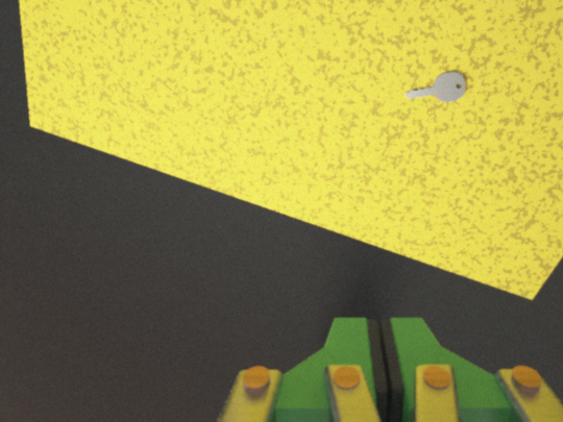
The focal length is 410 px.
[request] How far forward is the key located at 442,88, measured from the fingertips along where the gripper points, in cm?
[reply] approx. 24.0 centimetres
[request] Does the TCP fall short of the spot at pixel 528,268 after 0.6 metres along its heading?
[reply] no
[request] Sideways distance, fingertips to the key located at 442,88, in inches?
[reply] right 2.9 inches
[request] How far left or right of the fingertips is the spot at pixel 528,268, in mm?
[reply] right 167 millimetres
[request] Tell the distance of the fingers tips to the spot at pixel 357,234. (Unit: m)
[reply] approx. 0.297 metres
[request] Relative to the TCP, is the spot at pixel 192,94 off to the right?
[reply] no
